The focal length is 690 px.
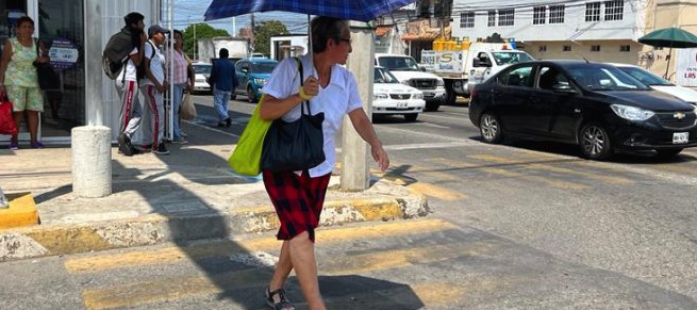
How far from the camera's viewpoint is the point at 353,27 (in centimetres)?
685

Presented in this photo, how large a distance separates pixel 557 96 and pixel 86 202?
7.58 meters

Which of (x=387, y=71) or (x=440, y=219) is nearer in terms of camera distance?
(x=440, y=219)

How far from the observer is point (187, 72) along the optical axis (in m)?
11.3

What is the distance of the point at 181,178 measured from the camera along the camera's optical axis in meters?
7.36

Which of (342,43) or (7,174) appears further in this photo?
(7,174)

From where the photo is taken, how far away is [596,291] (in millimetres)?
4569

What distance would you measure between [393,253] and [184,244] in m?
1.64

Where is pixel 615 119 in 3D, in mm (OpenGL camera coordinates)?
(3873, 509, -9959)

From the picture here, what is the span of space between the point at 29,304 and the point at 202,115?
13785 mm

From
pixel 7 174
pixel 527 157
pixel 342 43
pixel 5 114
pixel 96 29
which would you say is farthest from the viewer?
pixel 527 157

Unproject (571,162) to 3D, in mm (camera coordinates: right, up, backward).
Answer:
(3321, -111, -10241)

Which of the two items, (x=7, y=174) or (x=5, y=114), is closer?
(x=7, y=174)

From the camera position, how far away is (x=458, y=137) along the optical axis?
13607mm

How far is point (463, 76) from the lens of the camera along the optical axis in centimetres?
2449

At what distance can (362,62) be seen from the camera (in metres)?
6.93

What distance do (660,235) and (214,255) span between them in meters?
3.80

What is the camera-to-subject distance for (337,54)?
363cm

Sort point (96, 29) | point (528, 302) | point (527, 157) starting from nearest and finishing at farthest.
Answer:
point (528, 302), point (96, 29), point (527, 157)

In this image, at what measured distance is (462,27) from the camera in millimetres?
53688

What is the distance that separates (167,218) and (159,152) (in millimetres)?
3773

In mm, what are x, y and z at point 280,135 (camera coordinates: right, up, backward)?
(-351, 99, -3599)

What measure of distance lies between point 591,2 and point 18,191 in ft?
142
